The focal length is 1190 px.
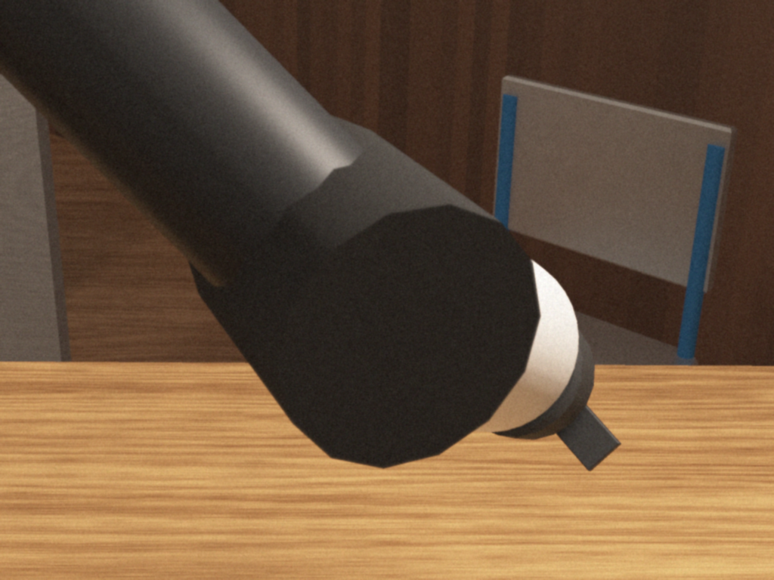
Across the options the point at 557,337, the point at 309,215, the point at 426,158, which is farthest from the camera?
the point at 426,158

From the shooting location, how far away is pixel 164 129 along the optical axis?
0.313m

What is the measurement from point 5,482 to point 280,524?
199mm

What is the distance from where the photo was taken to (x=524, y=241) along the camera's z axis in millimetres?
3088

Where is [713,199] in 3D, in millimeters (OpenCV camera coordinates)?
(500, -138, 1830)

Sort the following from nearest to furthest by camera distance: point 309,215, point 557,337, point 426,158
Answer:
point 309,215
point 557,337
point 426,158

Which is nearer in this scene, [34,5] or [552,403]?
[34,5]

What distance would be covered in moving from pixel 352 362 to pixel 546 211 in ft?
5.830

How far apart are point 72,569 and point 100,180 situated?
3327 millimetres

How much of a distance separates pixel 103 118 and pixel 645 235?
66.76 inches

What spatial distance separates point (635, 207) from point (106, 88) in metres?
1.692

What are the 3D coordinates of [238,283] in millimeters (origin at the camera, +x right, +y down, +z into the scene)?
(-40, -2, 323)

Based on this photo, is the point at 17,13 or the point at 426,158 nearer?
the point at 17,13

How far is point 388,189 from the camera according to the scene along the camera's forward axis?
308 millimetres

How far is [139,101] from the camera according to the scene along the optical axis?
0.313 m

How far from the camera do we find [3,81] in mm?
1862

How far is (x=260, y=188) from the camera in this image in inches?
12.38

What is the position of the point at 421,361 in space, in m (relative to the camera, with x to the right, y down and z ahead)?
(0.009, 0.019, 0.316)

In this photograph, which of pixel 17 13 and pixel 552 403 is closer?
pixel 17 13

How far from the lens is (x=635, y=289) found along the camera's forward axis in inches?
114.58

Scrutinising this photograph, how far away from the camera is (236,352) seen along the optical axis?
2.892 m

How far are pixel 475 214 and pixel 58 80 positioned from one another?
0.381 feet

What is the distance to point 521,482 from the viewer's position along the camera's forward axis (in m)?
0.848
